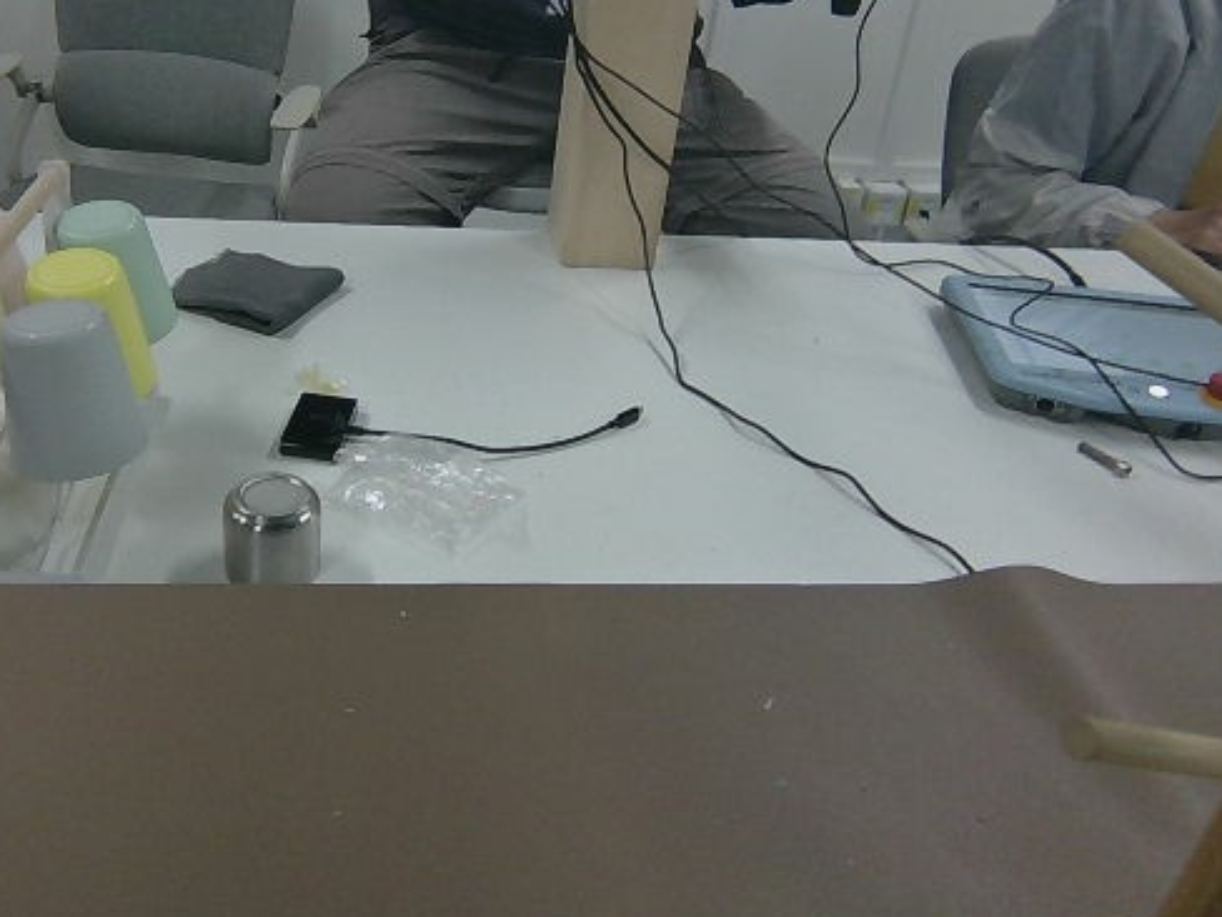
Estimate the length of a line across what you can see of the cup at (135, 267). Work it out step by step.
True span ≈ 9.2 cm
Edge pixels: (78, 206), (176, 310)
Span in pixels = sqrt((176 - 78)^2 + (310 - 206)^2) = 143 px
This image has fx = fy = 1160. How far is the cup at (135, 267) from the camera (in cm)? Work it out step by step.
Distance = focal length * true span / span in pixels = 1160 * 9.2 / 143 = 74.6 cm
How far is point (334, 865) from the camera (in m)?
0.407
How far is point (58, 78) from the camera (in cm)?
207.7
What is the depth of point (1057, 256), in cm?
124.1
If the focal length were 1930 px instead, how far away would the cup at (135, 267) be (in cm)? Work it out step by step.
Distance = focal length * true span / span in pixels = 1930 * 9.2 / 143 = 124.2 cm
